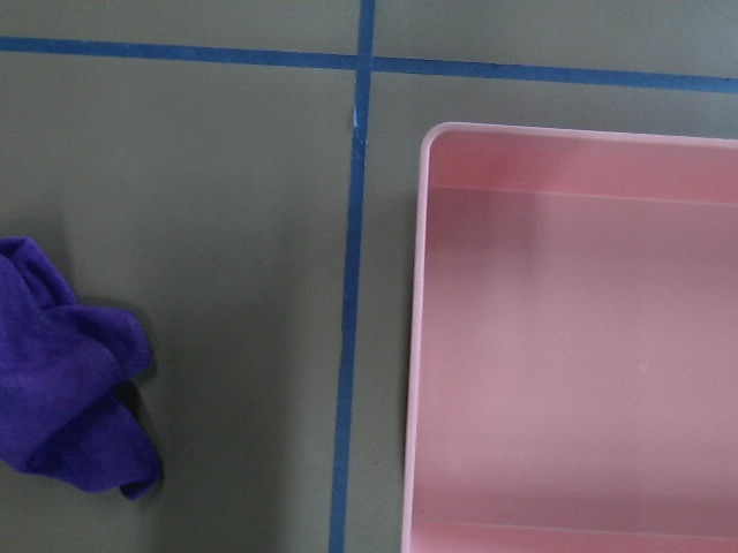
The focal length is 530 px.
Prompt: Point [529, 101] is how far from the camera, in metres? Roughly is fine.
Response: 0.36 metres

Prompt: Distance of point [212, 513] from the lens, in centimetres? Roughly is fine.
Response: 35 centimetres

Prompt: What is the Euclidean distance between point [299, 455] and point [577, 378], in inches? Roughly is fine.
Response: 7 inches

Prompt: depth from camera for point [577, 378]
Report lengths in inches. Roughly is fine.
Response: 14 inches

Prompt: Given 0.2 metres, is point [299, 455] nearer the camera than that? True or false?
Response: false

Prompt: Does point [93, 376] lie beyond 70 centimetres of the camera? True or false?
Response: false

